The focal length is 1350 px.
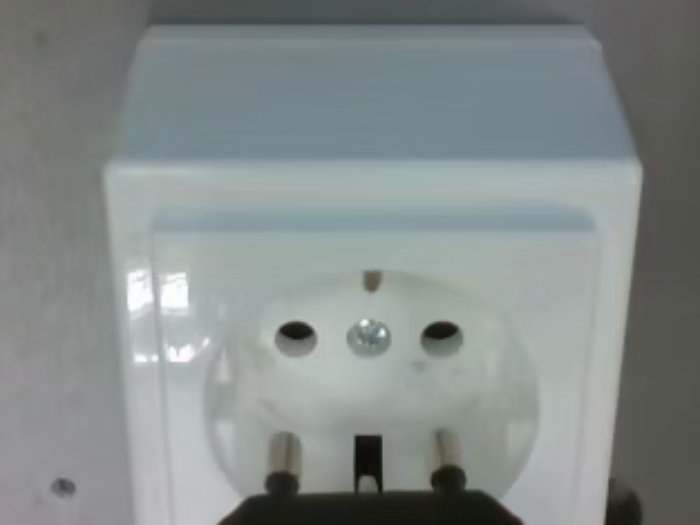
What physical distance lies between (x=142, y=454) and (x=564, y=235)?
0.189 feet

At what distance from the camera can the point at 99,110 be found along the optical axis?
197 mm

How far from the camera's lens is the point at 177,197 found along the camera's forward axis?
0.496 ft

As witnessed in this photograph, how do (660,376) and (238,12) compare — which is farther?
(660,376)

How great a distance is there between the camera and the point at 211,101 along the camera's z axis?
0.547 feet

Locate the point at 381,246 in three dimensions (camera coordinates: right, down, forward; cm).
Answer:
(0.3, -0.2, 15.1)

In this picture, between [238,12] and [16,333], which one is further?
[16,333]

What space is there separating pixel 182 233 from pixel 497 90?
4.5cm

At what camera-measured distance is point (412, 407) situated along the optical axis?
182mm

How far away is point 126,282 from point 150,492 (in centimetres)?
3.0

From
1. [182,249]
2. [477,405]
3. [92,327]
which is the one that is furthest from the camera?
[92,327]

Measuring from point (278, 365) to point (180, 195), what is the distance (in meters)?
0.036

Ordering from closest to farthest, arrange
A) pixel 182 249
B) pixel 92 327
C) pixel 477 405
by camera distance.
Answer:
pixel 182 249 < pixel 477 405 < pixel 92 327

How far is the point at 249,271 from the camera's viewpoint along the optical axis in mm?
153

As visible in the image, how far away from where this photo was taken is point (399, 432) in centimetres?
18.3

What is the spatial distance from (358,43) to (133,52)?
0.107ft

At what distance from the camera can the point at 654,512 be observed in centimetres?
23.3

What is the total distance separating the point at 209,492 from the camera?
16.9cm

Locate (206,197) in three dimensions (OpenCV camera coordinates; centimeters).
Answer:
(-1.6, -0.7, 15.1)

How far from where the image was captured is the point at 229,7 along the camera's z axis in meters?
0.190

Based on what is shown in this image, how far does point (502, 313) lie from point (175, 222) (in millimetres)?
38

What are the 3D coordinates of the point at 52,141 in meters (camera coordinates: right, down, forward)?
(-0.043, -0.018, 0.199)

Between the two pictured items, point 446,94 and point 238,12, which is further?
point 238,12
